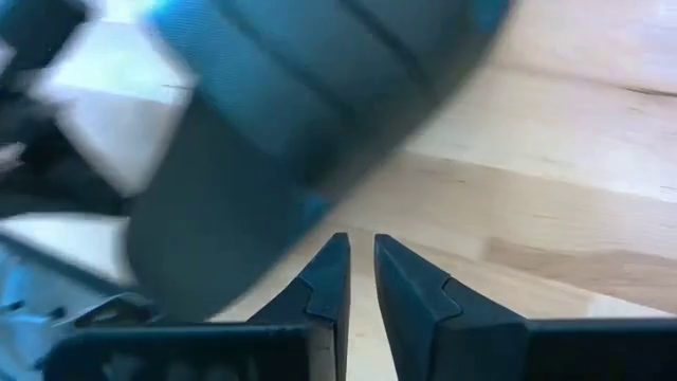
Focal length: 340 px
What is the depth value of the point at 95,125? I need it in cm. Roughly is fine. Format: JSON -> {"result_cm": 22}
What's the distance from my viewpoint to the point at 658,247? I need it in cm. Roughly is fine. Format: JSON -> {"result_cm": 14}
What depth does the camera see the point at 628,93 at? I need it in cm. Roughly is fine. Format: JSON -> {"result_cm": 13}
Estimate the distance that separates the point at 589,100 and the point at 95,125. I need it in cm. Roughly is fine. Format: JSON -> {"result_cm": 28}
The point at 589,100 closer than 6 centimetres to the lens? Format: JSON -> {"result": false}
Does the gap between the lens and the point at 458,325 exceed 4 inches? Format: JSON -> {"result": false}
